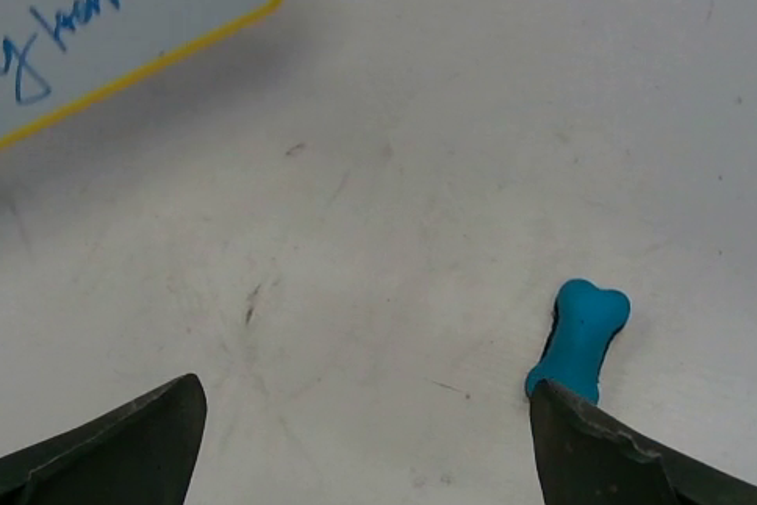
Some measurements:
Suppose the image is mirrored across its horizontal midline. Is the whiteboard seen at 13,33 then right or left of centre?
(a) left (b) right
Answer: a
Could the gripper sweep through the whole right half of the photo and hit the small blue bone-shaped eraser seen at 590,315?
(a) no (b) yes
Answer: b
